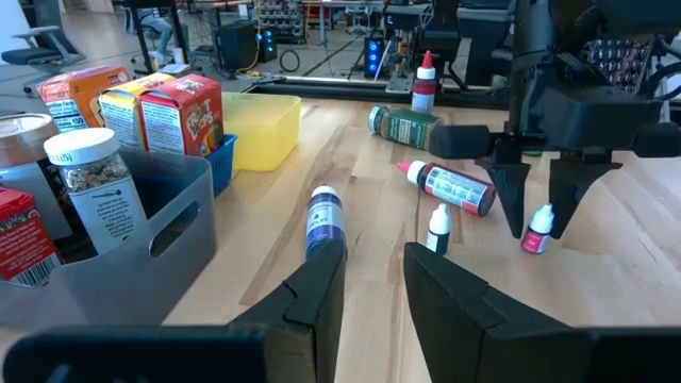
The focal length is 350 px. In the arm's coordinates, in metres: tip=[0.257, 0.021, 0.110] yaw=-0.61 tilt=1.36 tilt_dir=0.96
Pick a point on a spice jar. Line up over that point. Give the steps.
Spice jar: at (94, 185)
Spot straight below the gripper: below the image
Error right in the image ≈ -0.200 m
Error up in the image ≈ 0.142 m
Image right, in the arm's axes = (cos(yaw), sin(yaw)) = (cos(-0.61), sin(-0.61)) = (0.820, -0.573)
Image up, in the arm's axes = (-sin(yaw), cos(yaw)) = (0.573, 0.820)
Move = error right * image right + error up * image up = -0.200 * (0.820, -0.573) + 0.142 * (0.573, 0.820) = (-0.083, 0.231) m
Goal = tip + move = (0.257, 0.021) + (-0.083, 0.231) = (0.174, 0.252) m
Distance to move = sqrt((-0.083)^2 + 0.231^2) = 0.245 m
Lined up already (within 0.02 m)? 0.245 >= 0.02, so no
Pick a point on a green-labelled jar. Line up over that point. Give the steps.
Green-labelled jar: at (413, 126)
Spot straight below the gripper: below the image
Error right in the image ≈ 0.093 m
Error up in the image ≈ 0.393 m
Image right, in the arm's axes = (cos(yaw), sin(yaw)) = (cos(-0.61), sin(-0.61)) = (0.820, -0.573)
Image up, in the arm's axes = (-sin(yaw), cos(yaw)) = (0.573, 0.820)
Move = error right * image right + error up * image up = 0.093 * (0.820, -0.573) + 0.393 * (0.573, 0.820) = (0.301, 0.269) m
Goal = tip + move = (0.257, 0.021) + (0.301, 0.269) = (0.558, 0.290) m
Distance to move = sqrt(0.301^2 + 0.269^2) = 0.404 m
Lined up already (within 0.02 m)? 0.404 >= 0.02, so no
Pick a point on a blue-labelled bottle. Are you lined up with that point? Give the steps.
Blue-labelled bottle: at (325, 219)
Spot straight below the gripper: below the image
Error right in the image ≈ -0.026 m
Error up in the image ≈ 0.161 m
Image right, in the arm's axes = (cos(yaw), sin(yaw)) = (cos(-0.61), sin(-0.61)) = (0.820, -0.573)
Image up, in the arm's axes = (-sin(yaw), cos(yaw)) = (0.573, 0.820)
Move = error right * image right + error up * image up = -0.026 * (0.820, -0.573) + 0.161 * (0.573, 0.820) = (0.071, 0.147) m
Goal = tip + move = (0.257, 0.021) + (0.071, 0.147) = (0.328, 0.168) m
Distance to move = sqrt(0.071^2 + 0.147^2) = 0.163 m
Lined up (within 0.02 m)? 0.163 >= 0.02, so no
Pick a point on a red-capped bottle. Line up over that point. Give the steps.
Red-capped bottle: at (447, 184)
Spot straight below the gripper: below the image
Error right in the image ≈ 0.102 m
Error up in the image ≈ 0.233 m
Image right, in the arm's axes = (cos(yaw), sin(yaw)) = (cos(-0.61), sin(-0.61)) = (0.820, -0.573)
Image up, in the arm's axes = (-sin(yaw), cos(yaw)) = (0.573, 0.820)
Move = error right * image right + error up * image up = 0.102 * (0.820, -0.573) + 0.233 * (0.573, 0.820) = (0.217, 0.133) m
Goal = tip + move = (0.257, 0.021) + (0.217, 0.133) = (0.474, 0.154) m
Distance to move = sqrt(0.217^2 + 0.133^2) = 0.255 m
Lined up already (within 0.02 m)? 0.255 >= 0.02, so no
